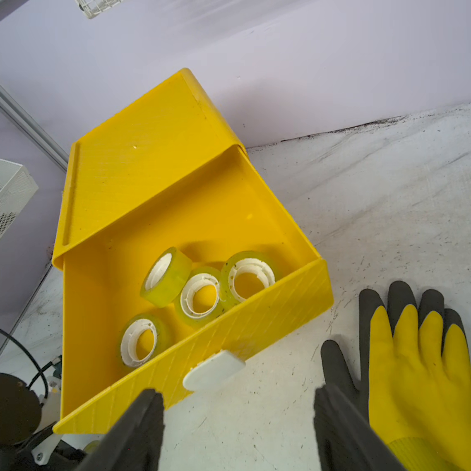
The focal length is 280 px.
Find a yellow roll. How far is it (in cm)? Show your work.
Location: (145, 321)
Edges: (120, 352), (163, 324)
Apparent size = sqrt((163 - 120)^2 + (352 - 324)^2) = 51 px
Real size: about 4.2 cm
Distance from the camera = focal length * real size / apparent size = 280 * 4.2 / 51 = 23.1 cm
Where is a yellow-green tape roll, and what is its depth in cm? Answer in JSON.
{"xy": [167, 276], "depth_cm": 22.4}
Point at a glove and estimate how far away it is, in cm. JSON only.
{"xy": [412, 399], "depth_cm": 24.9}
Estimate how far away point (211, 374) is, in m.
0.172
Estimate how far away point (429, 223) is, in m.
0.359
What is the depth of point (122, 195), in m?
0.254
